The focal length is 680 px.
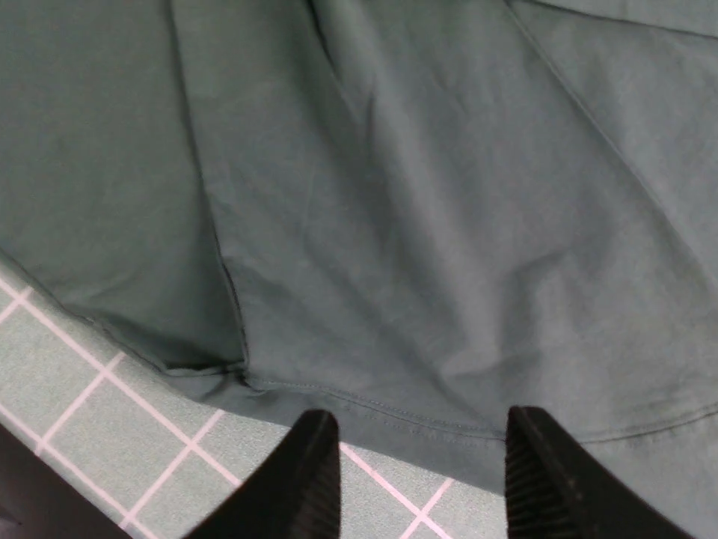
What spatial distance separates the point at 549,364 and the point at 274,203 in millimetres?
145

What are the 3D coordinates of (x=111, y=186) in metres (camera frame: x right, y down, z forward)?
(-0.108, -0.036, 0.308)

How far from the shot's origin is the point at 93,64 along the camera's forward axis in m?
0.31

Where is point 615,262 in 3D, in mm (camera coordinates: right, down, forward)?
(119, -3, 310)

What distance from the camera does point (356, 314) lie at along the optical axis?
30.5 cm

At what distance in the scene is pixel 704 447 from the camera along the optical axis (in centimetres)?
30.3

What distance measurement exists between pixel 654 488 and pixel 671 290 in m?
0.09

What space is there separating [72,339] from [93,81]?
11.4 centimetres

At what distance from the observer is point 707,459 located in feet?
0.99

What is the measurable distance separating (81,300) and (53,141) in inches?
2.79

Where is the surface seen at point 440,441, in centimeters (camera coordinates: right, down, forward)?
(3.6, 7.7, 30.1)

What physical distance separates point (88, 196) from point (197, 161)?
0.05 metres

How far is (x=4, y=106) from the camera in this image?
309 mm

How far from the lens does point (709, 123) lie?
0.32 meters

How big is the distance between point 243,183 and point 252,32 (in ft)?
0.23

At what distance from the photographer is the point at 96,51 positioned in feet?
1.03

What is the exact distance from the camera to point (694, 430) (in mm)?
304

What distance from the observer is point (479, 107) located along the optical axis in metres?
0.31
